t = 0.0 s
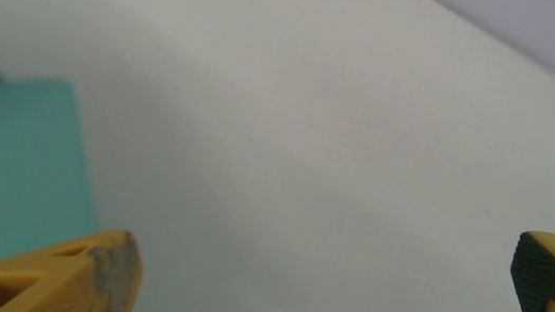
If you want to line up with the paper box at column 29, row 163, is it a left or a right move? left
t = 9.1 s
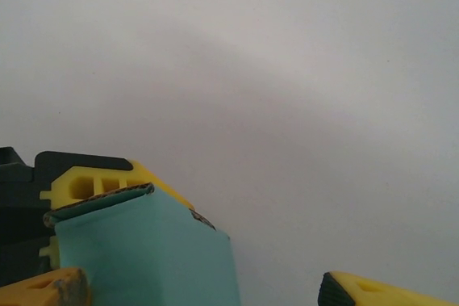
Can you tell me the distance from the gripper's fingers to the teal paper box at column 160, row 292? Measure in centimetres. 1.4
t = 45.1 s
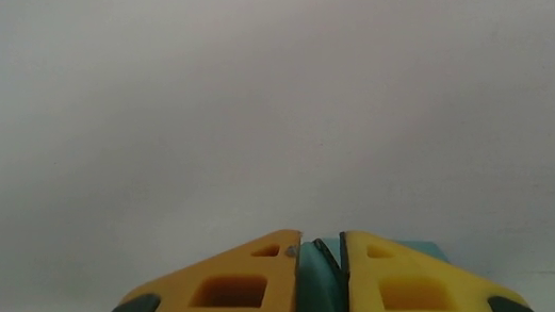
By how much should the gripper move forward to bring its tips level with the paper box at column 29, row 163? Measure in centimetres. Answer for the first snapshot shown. 10.8
